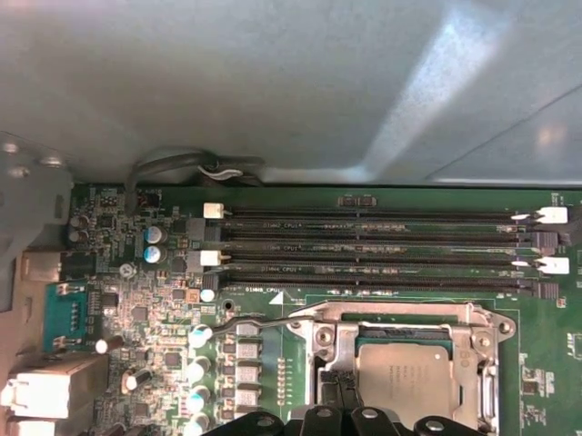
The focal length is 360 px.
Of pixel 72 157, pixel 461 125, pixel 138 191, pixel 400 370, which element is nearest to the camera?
pixel 461 125

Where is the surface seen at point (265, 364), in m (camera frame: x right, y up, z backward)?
(-0.012, -0.066, -0.167)

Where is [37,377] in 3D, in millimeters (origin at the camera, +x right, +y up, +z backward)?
(-102, -63, -144)

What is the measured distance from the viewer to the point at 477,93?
0.072m

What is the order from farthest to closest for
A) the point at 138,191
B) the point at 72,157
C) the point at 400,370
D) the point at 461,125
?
the point at 138,191
the point at 400,370
the point at 72,157
the point at 461,125

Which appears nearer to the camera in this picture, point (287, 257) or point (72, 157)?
point (72, 157)

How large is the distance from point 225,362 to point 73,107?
125mm

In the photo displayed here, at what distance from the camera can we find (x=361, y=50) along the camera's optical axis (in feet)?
0.202

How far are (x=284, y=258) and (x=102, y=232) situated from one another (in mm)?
90

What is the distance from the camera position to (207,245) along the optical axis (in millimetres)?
169

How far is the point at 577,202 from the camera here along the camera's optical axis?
0.531 feet

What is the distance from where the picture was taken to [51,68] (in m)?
0.070

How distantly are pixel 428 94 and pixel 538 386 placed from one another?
6.04 inches

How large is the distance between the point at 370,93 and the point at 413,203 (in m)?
0.097

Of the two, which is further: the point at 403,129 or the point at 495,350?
the point at 495,350

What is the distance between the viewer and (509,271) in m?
0.159

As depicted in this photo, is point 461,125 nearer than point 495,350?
Yes

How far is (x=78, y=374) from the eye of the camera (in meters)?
0.150

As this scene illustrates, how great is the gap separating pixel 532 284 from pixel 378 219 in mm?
69

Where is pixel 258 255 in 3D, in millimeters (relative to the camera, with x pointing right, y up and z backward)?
(-15, -16, -168)

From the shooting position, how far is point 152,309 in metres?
0.172

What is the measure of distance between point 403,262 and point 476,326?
0.138ft

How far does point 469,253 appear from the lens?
0.530ft
